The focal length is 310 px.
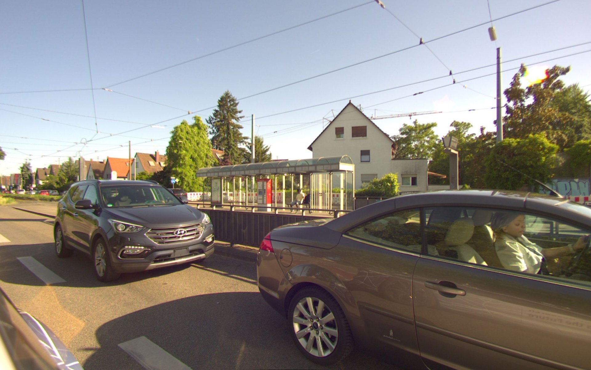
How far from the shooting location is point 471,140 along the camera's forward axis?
40134mm

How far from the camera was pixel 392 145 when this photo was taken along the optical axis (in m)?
35.2

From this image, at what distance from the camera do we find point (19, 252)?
732 cm

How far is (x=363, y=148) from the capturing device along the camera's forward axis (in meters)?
35.9

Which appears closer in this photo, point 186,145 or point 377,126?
point 377,126

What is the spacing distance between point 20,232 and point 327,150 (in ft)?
99.2

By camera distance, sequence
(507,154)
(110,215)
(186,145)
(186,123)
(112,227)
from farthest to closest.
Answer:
(186,123), (186,145), (507,154), (110,215), (112,227)

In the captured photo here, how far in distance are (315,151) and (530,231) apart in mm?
35174

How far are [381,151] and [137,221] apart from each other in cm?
3335

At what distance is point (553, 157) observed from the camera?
1844 centimetres

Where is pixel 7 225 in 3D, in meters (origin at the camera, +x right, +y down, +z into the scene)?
(-12.11, 1.73, 13.14)

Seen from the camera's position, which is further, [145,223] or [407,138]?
[407,138]

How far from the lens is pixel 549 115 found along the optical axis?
2255 centimetres

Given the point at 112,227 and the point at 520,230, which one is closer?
the point at 520,230

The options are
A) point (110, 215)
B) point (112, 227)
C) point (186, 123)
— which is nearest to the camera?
point (112, 227)

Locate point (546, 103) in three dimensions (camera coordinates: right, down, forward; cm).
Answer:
(1866, -573, 2247)

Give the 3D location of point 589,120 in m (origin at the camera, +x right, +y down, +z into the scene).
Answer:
(34.92, -7.19, 35.86)

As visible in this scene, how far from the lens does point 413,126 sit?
54239 mm

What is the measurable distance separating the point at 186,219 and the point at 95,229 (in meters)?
1.47

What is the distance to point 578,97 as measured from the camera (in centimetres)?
3692

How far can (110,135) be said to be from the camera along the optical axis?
2124cm

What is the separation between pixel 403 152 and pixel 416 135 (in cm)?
461

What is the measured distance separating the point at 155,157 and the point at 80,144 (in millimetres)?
52111
